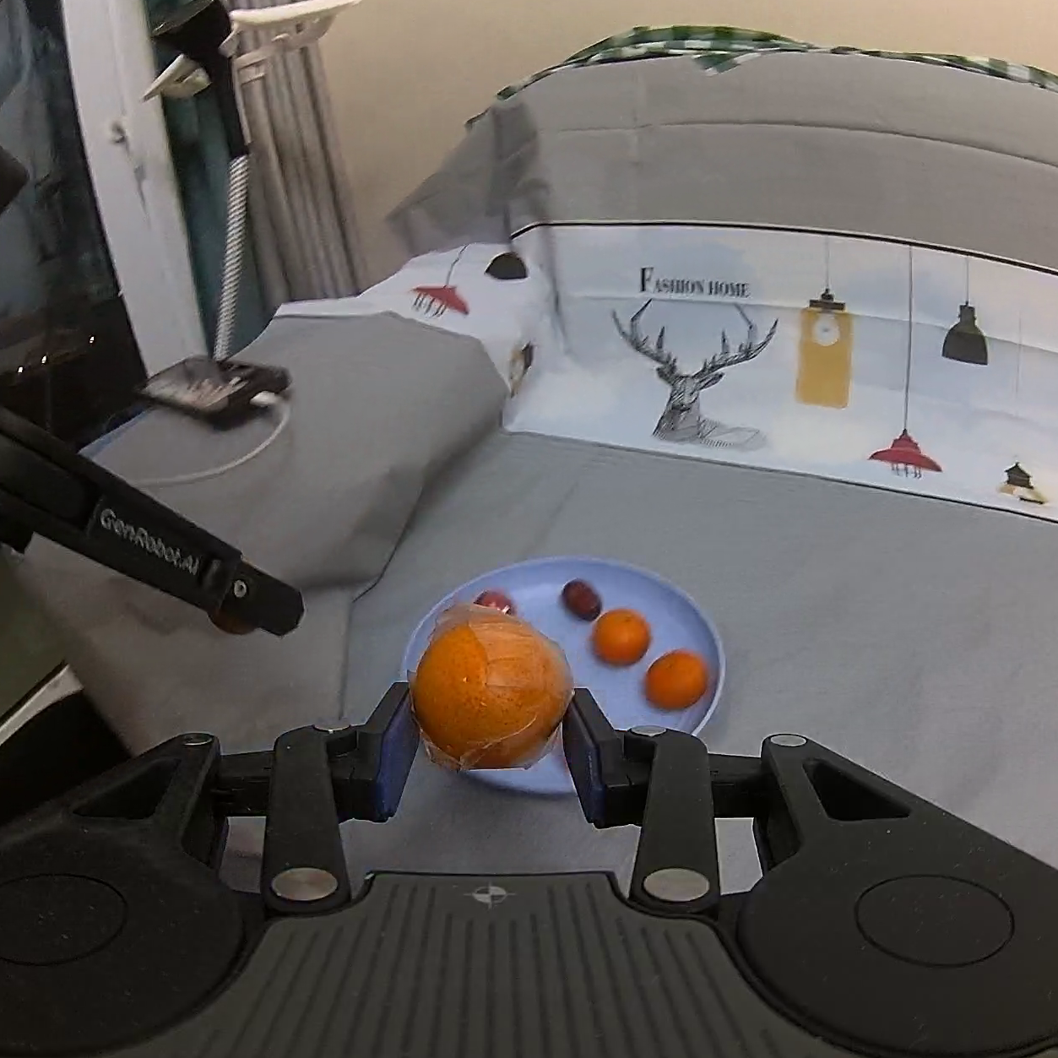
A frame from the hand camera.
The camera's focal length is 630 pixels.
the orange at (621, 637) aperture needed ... 37 mm
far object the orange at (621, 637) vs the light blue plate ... The light blue plate
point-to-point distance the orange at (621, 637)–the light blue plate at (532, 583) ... 93 mm
